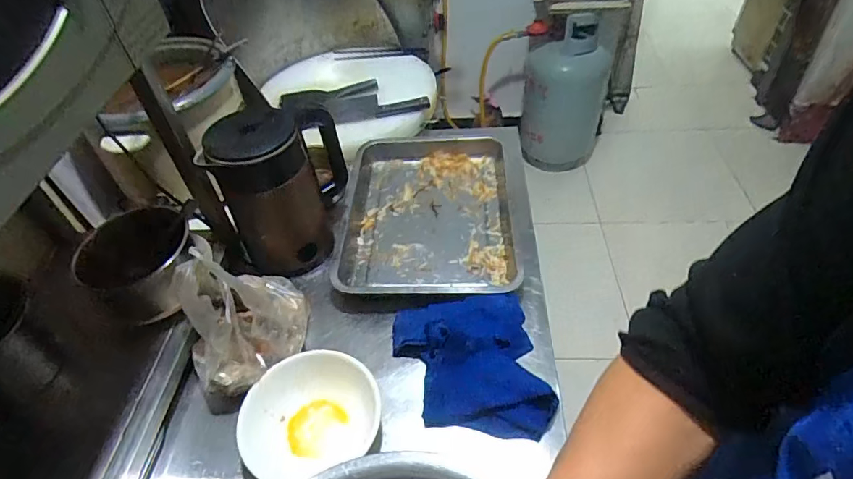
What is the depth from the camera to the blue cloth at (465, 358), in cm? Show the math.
Edge pixels: (396, 315), (540, 439)
Actual span across the line of sight ≈ 24.5 cm
Span in pixels = √((540 − 396)² + (439 − 315)²) = 190 px
Focal length ≈ 490 px
Distance from the camera = focal length × actual span / span in pixels = 490 × 24.5 / 190 = 63.2 cm
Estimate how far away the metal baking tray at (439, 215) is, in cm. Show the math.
Edge pixels: (331, 270), (524, 271)
Actual span across the line of sight ≈ 34.0 cm
Span in pixels = √((524 − 331)² + (271 − 270)²) = 193 px
Distance from the camera = focal length × actual span / span in pixels = 490 × 34.0 / 193 = 86.3 cm
